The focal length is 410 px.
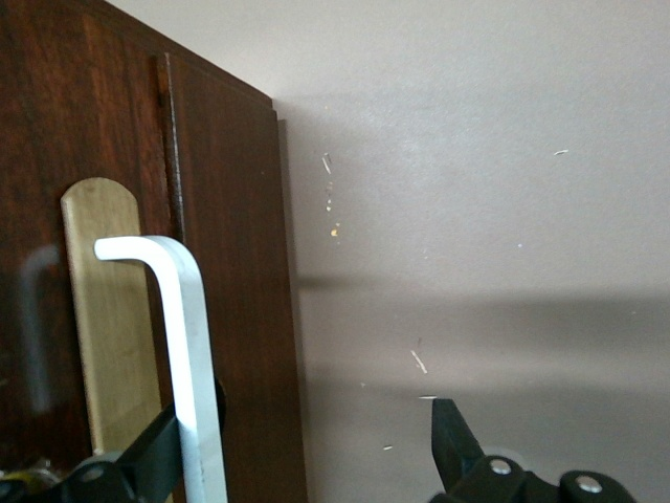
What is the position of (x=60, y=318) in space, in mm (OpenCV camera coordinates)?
(-88, 20, 128)

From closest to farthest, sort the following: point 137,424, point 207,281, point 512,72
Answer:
point 137,424
point 207,281
point 512,72

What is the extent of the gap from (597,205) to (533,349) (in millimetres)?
89

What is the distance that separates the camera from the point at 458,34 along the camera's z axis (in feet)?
0.77

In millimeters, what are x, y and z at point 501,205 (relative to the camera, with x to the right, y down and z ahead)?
(96, -29, 238)

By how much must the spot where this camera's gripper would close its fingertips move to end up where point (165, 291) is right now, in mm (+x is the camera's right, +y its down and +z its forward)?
(-44, -51, -36)

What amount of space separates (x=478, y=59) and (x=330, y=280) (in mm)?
163

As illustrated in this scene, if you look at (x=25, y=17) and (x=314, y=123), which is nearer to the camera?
(x=25, y=17)

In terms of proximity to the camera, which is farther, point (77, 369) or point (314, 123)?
point (314, 123)

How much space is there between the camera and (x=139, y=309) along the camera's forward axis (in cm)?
15.2

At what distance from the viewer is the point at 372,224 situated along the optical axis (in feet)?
0.87

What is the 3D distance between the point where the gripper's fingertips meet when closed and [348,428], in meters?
0.14

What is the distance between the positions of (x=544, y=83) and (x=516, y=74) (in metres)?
0.02

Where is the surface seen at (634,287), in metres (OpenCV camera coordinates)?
(0.162, 0.017, 0.220)

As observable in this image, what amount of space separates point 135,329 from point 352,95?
19.0 centimetres

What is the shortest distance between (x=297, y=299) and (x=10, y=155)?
193 mm

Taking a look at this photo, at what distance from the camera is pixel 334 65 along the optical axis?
261mm

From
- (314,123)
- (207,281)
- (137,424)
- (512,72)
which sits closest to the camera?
(137,424)

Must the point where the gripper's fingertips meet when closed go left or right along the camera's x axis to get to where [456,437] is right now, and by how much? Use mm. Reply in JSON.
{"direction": "right", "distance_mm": 46}

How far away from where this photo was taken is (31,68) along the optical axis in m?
0.12

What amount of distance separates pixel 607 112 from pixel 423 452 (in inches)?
9.11

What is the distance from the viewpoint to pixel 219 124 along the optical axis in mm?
206

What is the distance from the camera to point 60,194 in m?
0.13

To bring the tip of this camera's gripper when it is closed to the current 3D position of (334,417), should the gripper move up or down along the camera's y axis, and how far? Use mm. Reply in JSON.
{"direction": "down", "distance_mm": 52}

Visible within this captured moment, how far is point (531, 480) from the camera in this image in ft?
0.33

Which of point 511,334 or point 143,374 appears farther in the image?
point 511,334

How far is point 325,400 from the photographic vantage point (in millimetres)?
288
